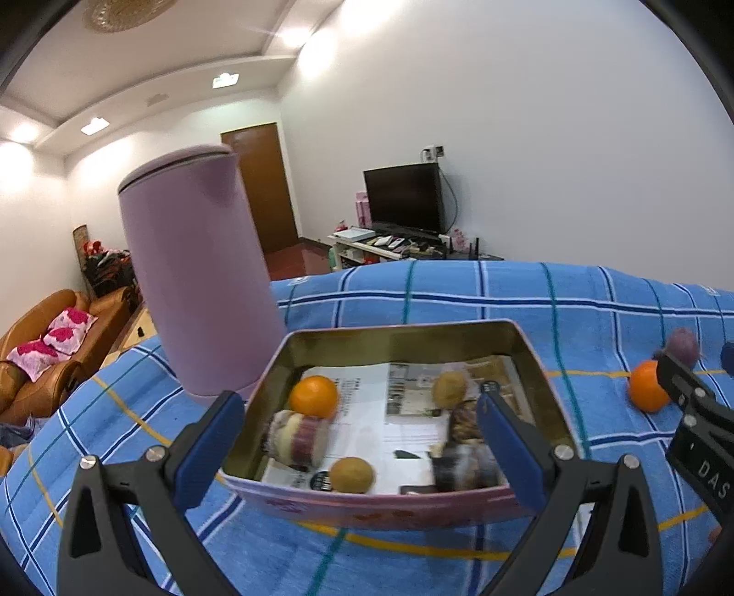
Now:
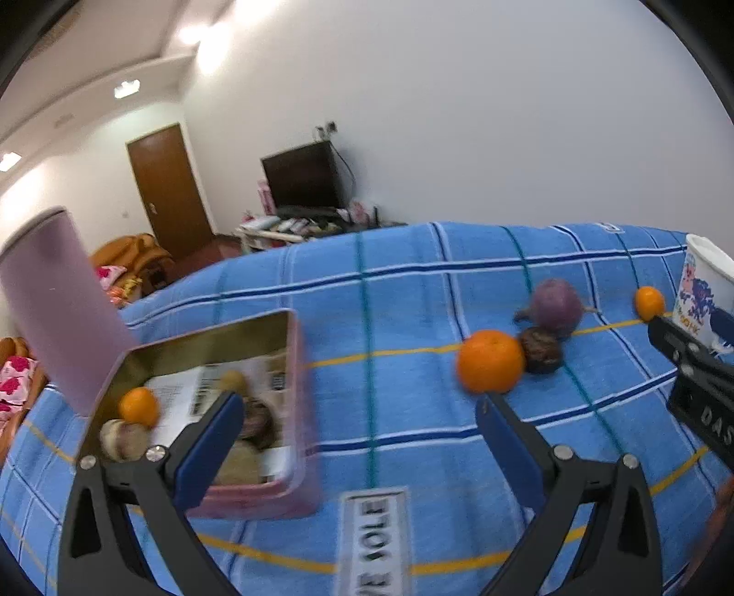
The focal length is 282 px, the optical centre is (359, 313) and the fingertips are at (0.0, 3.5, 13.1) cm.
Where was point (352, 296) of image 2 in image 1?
[545, 319]
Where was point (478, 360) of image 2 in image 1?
[646, 385]
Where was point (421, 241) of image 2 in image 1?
[595, 281]
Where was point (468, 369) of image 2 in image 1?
[639, 391]
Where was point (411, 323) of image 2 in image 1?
[588, 350]
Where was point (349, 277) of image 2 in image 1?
[543, 301]
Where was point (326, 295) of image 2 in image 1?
[524, 314]
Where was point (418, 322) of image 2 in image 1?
[593, 350]
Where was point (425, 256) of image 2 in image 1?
[598, 294]
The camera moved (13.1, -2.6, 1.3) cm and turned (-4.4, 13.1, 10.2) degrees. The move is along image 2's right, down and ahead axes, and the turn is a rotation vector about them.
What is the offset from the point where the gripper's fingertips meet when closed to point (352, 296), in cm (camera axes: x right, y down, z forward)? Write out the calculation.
In image 1: (545, 319)
Lens distortion: too large to triangulate
Estimated depth ≈ 25.8 cm
Right of the camera = (x - centre x) × depth / focal length = (352 - 359) × 25.8 / 282 = -0.6 cm
Down from the camera = (y - centre y) × depth / focal length = (296 - 313) × 25.8 / 282 = -1.6 cm
From the fingertips = (right, down, depth) - fingertips = (-0.6, -1.6, 25.8) - (0.0, 3.5, 13.1) = (-0.6, -5.1, 12.7) cm
Would closing now pinch that exact spot? no
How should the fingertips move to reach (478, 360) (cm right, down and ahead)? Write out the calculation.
In image 1: (646, 385)
Lens distortion: too large to triangulate
Estimated depth ≈ 16.6 cm
Right of the camera ≈ 7.5 cm
Down from the camera ≈ 2.9 cm
From the fingertips = (right, down, depth) - fingertips = (7.5, 2.9, 16.6) - (0.0, 3.5, 13.1) = (7.5, -0.6, 3.5) cm
Would closing now pinch that exact spot? no
